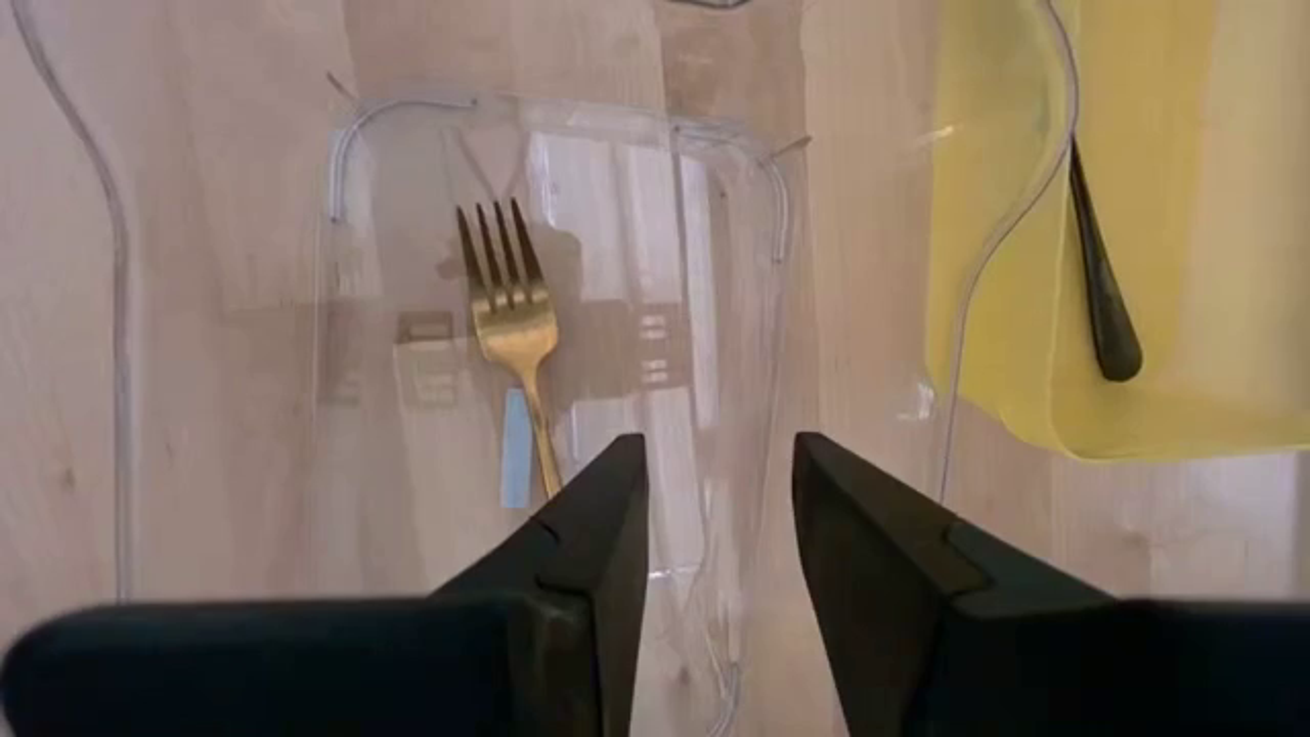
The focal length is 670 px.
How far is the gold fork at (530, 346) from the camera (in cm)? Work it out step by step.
Actual span ≈ 2.3 cm
Opposite edges: (484, 356), (557, 341)
Apparent span = √((557 - 484)² + (356 - 341)²) = 75 px
Depth = focal length · actual span / apparent span = 670 · 2.3 / 75 = 20.5 cm
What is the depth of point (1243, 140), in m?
0.252
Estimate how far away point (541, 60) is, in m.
0.203
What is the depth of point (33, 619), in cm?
19.6
